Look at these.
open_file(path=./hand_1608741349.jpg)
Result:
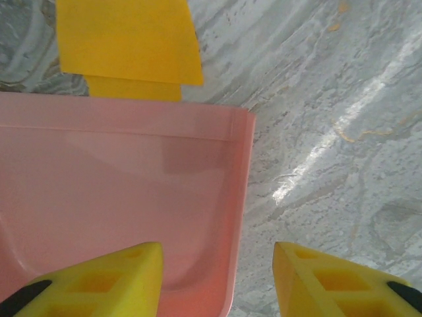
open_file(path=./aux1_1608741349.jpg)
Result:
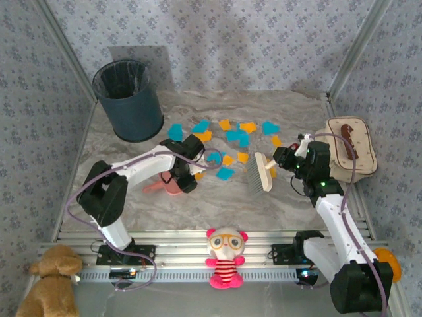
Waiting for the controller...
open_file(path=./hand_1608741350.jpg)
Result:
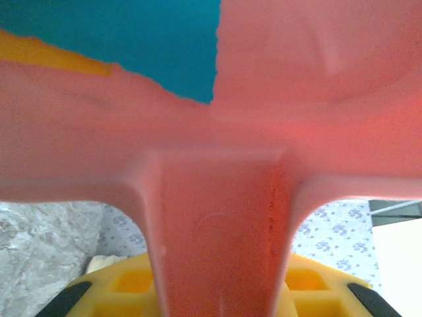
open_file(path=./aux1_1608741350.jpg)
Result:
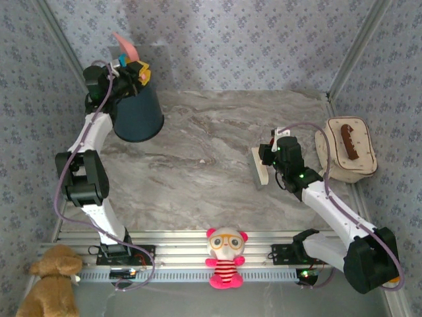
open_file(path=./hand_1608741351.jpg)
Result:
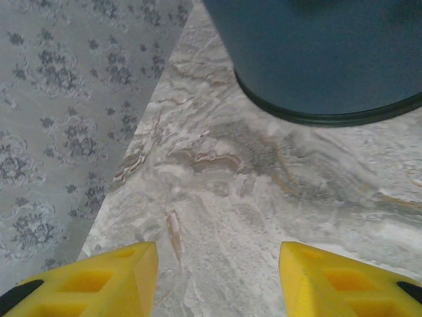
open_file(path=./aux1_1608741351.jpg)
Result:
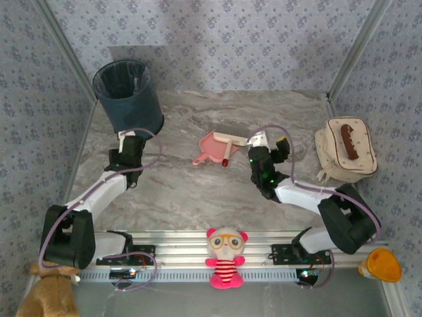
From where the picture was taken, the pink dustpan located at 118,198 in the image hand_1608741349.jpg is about 14.0cm away.
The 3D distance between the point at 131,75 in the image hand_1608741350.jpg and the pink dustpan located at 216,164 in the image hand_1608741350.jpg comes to 3.3cm.
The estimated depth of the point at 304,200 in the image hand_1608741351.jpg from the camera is 21.0cm.
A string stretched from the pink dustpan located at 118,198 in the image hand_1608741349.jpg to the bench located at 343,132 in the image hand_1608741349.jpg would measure 11.9cm.
